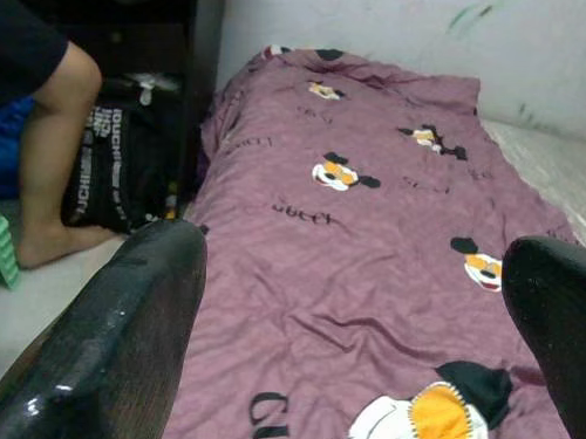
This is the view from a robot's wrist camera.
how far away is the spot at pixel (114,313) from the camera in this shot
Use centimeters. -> 6.5 cm.
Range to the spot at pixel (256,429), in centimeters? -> It's about 44.9 cm away.
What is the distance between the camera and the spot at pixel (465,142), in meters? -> It's 1.220 m away.
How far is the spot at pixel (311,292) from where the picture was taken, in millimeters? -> Roughly 632 mm.
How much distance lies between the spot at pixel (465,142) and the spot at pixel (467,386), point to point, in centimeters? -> The distance is about 84.5 cm.
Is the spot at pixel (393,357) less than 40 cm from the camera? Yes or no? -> No
